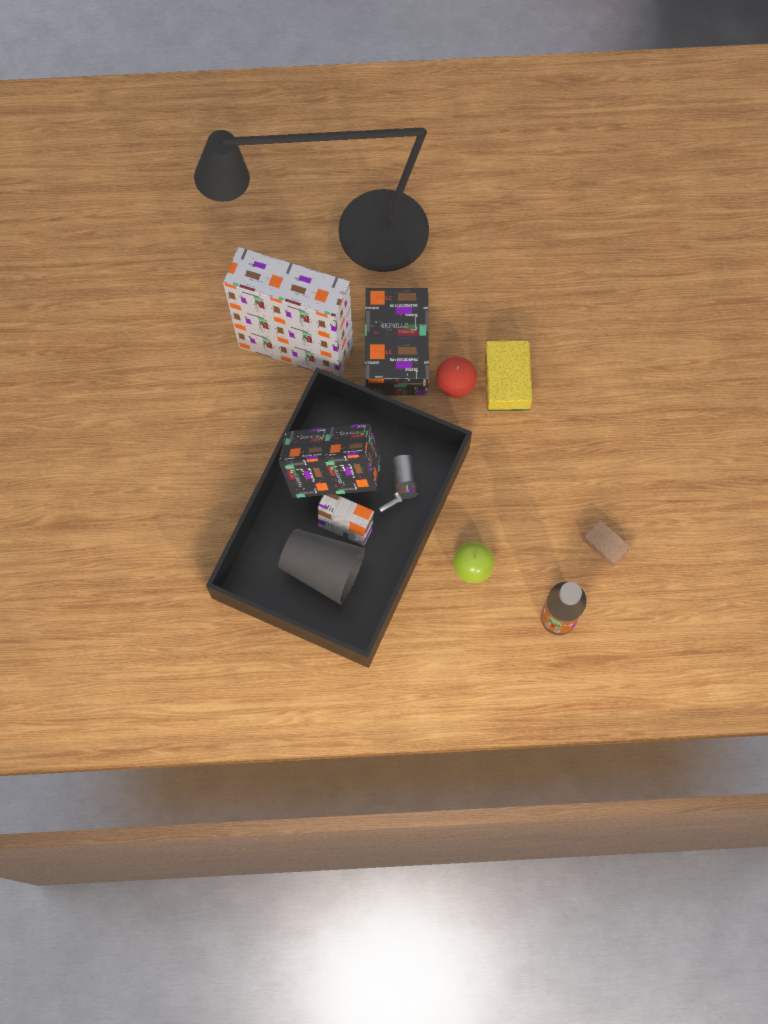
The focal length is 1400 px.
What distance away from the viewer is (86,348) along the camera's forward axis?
2240 mm

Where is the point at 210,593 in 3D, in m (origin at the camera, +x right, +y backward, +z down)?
(-0.258, -2.079, 0.121)

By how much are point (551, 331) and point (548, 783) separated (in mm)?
945

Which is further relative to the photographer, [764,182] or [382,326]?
[764,182]

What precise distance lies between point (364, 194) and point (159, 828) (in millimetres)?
1068

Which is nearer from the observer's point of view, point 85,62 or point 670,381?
point 670,381

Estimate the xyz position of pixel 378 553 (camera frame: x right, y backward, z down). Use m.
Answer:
(-0.008, -2.130, 0.063)

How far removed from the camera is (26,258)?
2290 mm

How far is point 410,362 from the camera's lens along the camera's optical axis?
7.078 ft

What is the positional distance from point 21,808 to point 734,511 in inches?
58.08

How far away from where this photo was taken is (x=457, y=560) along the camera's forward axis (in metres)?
2.080

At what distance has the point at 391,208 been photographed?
2224mm

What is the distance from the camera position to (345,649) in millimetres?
2024

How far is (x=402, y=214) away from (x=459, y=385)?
0.330 m

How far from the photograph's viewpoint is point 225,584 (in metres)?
2.116

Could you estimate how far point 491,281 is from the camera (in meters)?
2.273

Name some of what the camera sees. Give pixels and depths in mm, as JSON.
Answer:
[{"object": "sponge", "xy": [508, 375], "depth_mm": 2178}, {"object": "cup", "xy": [322, 563], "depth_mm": 2039}]

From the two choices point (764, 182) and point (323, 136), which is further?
point (764, 182)
